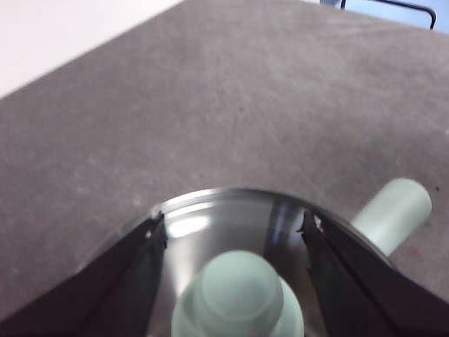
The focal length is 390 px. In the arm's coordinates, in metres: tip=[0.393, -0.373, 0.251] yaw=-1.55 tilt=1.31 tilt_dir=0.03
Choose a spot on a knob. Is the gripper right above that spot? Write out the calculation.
Knob: pixel (238, 298)
Going straight down, the gripper lands at: (244, 277)
Offset right in the picture ≈ -0.002 m
Offset up in the picture ≈ -0.007 m
Picture right, in the arm's axes = (cos(yaw), sin(yaw)) = (cos(-1.55), sin(-1.55)) = (0.021, -1.000)
Picture up, in the arm's axes = (-sin(yaw), cos(yaw)) = (1.000, 0.021)
Move = offset right × picture right + offset up × picture up = -0.002 × (0.021, -1.000) + (-0.007) × (1.000, 0.021) = (-0.007, 0.002) m
New position = tip + move = (0.393, -0.373) + (-0.007, 0.002) = (0.386, -0.371) m
Distance to move = √((-0.007)² + 0.002²) = 0.007 m
Lined up (within 0.02 m)? 0.007 < 0.02, so yes
